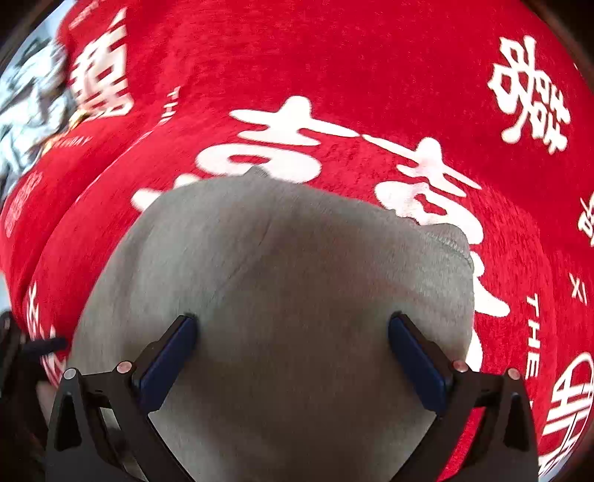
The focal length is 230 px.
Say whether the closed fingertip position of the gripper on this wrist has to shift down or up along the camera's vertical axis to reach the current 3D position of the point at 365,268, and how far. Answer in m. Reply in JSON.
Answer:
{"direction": "up", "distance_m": 0.029}

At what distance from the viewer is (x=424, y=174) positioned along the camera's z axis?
0.222 metres

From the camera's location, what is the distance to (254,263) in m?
0.116

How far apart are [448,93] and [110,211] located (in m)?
0.422

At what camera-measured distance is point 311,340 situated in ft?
0.317

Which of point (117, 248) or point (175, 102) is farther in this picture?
point (175, 102)

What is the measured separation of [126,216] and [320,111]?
0.270 m

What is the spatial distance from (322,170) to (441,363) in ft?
0.648

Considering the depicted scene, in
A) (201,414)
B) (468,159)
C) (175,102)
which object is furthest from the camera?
(175,102)

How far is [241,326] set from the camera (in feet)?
0.325

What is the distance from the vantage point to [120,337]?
0.294ft

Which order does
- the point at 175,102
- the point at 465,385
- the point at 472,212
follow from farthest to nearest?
1. the point at 175,102
2. the point at 472,212
3. the point at 465,385

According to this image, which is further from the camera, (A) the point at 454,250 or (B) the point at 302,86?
(B) the point at 302,86

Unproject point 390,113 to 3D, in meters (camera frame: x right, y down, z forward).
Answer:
(0.128, -0.182, 0.237)

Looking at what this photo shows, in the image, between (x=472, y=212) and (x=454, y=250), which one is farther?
(x=472, y=212)

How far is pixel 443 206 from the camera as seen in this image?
20.0 cm

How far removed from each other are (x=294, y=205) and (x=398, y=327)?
91 millimetres

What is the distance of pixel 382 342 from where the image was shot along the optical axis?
95 millimetres

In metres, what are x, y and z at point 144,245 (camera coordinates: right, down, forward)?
(-0.091, -0.005, 0.122)

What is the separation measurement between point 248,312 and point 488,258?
0.754 feet

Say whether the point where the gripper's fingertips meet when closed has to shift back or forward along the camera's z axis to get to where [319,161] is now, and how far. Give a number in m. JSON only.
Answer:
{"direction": "forward", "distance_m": 0.096}

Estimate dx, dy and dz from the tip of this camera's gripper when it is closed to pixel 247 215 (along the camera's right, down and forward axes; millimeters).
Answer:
(-27, -59, 2)

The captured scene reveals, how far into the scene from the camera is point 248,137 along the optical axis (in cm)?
25.5

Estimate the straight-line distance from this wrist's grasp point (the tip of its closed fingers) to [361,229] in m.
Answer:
0.065

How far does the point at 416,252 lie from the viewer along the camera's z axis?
0.409ft

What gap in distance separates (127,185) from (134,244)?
0.494 feet

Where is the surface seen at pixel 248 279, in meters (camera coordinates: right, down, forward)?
(-0.021, 0.013, 0.111)
